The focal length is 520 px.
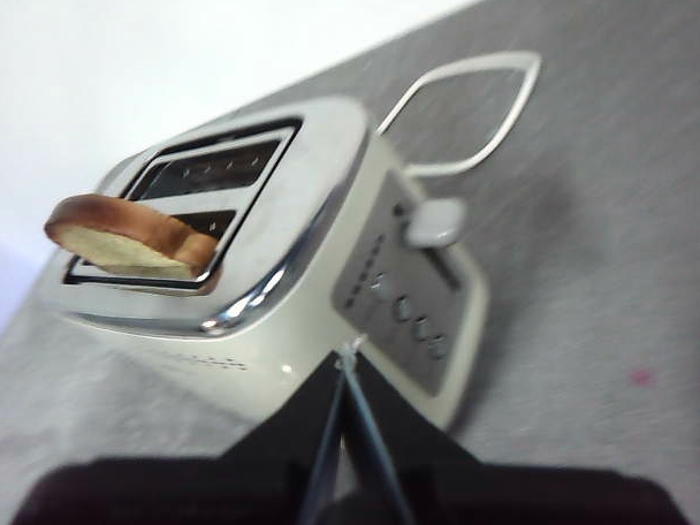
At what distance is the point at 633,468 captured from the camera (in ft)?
0.858

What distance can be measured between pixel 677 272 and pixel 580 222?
7.3 cm

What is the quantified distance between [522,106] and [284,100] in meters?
0.416

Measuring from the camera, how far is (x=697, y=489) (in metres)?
0.242

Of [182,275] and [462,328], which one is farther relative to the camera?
[462,328]

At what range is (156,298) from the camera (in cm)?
25.1

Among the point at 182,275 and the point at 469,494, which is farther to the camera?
the point at 182,275

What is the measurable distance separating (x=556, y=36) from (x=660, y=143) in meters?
0.195

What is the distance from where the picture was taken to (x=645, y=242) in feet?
1.076

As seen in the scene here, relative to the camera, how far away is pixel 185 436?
1.498 ft

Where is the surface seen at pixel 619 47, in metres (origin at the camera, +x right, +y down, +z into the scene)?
(0.232, -0.185, 0.446)

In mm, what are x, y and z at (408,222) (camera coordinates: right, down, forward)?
(30, -21, 267)

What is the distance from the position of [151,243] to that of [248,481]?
0.623 feet

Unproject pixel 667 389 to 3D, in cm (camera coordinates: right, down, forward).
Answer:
(16.7, 6.7, 27.4)

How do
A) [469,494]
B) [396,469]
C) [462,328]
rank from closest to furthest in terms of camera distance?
[469,494], [396,469], [462,328]

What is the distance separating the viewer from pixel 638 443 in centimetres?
26.7

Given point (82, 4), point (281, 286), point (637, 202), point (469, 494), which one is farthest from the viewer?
point (82, 4)

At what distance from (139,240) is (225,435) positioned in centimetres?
25.8

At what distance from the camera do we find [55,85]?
0.864 meters

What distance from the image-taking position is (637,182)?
35.7cm

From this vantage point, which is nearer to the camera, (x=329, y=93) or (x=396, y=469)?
(x=396, y=469)

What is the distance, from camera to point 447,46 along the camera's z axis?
2.000 feet

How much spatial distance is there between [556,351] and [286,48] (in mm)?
606
